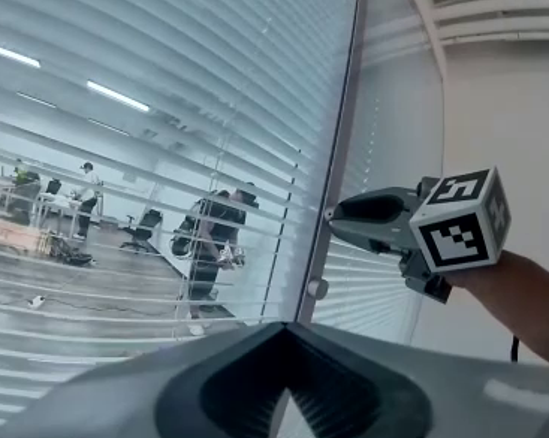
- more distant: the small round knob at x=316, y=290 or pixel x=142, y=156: the small round knob at x=316, y=290
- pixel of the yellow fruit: not in frame
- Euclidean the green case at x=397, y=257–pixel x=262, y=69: green case not found
